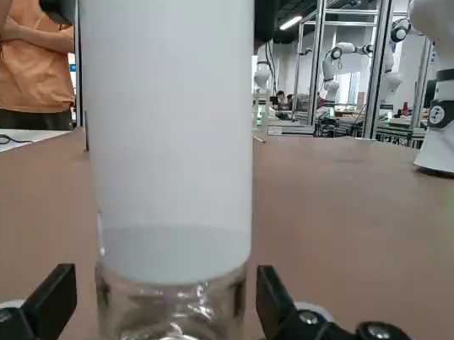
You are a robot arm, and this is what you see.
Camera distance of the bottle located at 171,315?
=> From the viewpoint of this photo, the bottle located at 171,315 is 11.1 centimetres away.
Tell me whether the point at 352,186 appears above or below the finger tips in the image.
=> In the image, the point at 352,186 is above the finger tips.
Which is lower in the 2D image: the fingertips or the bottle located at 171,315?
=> The bottle located at 171,315 is lower in the 2D image.
